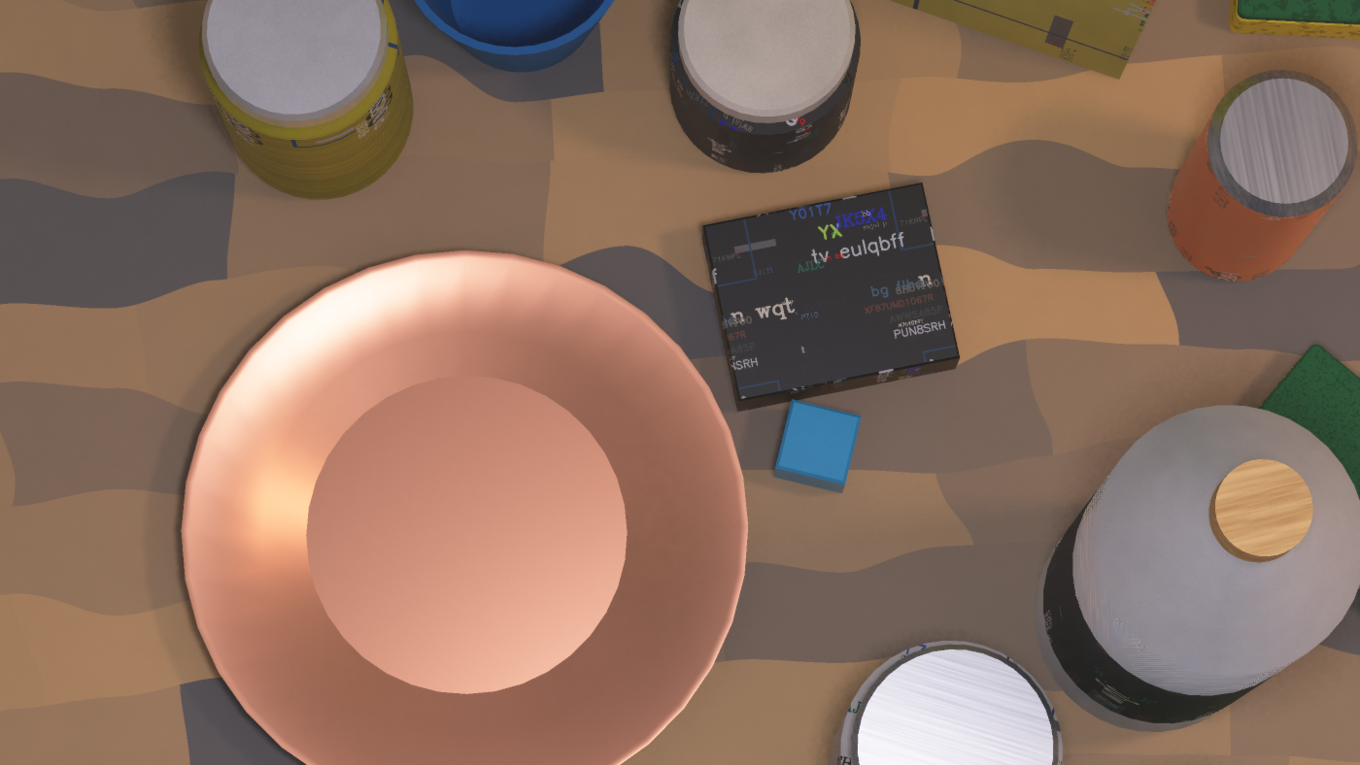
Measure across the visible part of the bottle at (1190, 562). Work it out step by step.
Actual size ≈ 8.4 cm
Edge pixels: (1114, 467), (1278, 672)
Size in the image = sqrt((1278 - 1114)^2 + (672 - 467)^2) = 263 px
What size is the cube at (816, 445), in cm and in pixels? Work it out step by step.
Actual size ≈ 3.0 cm
Edge pixels: (807, 485), (826, 407)
Size in the image = sqrt((826 - 807)^2 + (485 - 407)^2) = 80 px
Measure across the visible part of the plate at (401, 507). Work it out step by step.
Actual size ≈ 20.9 cm
Edge pixels: (184, 507), (745, 507)
Size in the image = 745 - 184 = 561 px
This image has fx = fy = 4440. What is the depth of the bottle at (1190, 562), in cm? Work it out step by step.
Distance from the camera = focal length * actual size / size in the image = 4440 * 8.4 / 263 = 141.8 cm
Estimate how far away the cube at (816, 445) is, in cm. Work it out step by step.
Distance from the camera = focal length * actual size / size in the image = 4440 * 3.0 / 80 = 166.5 cm
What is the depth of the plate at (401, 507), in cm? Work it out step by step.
Distance from the camera = focal length * actual size / size in the image = 4440 * 20.9 / 561 = 165.4 cm
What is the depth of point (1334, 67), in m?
1.701
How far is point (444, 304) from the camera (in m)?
1.670
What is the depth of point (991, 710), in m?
1.524
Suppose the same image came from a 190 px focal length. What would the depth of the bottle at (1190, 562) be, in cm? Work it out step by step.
Distance from the camera = focal length * actual size / size in the image = 190 * 8.4 / 263 = 6.1 cm
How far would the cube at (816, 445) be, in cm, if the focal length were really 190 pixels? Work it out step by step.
Distance from the camera = focal length * actual size / size in the image = 190 * 3.0 / 80 = 7.1 cm
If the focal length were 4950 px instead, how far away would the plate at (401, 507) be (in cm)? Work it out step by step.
Distance from the camera = focal length * actual size / size in the image = 4950 * 20.9 / 561 = 184.4 cm
